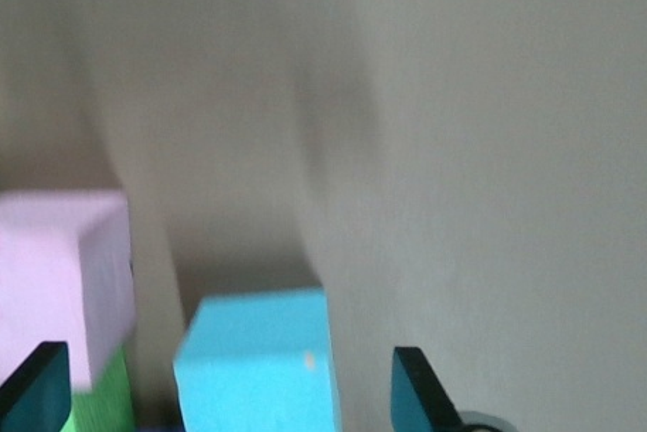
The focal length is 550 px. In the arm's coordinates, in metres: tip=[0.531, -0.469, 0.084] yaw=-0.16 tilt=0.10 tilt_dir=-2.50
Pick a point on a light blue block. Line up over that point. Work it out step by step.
Light blue block: at (254, 366)
Where the gripper would land: (257, 270)
Gap right in the picture: about 0.004 m
Gap up in the picture: about -0.014 m
Picture right, in the arm's axes = (cos(yaw), sin(yaw)) = (cos(-0.16), sin(-0.16)) = (0.987, -0.159)
Picture up, in the arm's axes = (-sin(yaw), cos(yaw)) = (0.159, 0.987)
Move = gap right * picture right + gap up * picture up = 0.004 * (0.987, -0.159) + (-0.014) * (0.159, 0.987) = (0.002, -0.014) m
New position = tip + move = (0.531, -0.469) + (0.002, -0.014) = (0.533, -0.483) m
Distance to move = sqrt(0.002^2 + (-0.014)^2) = 0.014 m
Lined up to begin with (within 0.02 m)? 0.014 < 0.02, so yes
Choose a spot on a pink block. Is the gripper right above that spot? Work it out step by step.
Pink block: at (27, 266)
Where the gripper would land: (257, 270)
Gap right in the picture: about -0.077 m
Gap up in the picture: about 0.022 m
Picture right, in the arm's axes = (cos(yaw), sin(yaw)) = (cos(-0.16), sin(-0.16)) = (0.987, -0.159)
Picture up, in the arm's axes = (-sin(yaw), cos(yaw)) = (0.159, 0.987)
Move = gap right * picture right + gap up * picture up = -0.077 * (0.987, -0.159) + 0.022 * (0.159, 0.987) = (-0.073, 0.034) m
New position = tip + move = (0.531, -0.469) + (-0.073, 0.034) = (0.458, -0.435) m
Distance to move = sqrt((-0.073)^2 + 0.034^2) = 0.081 m
Lined up (within 0.02 m)? 0.081 >= 0.02, so no
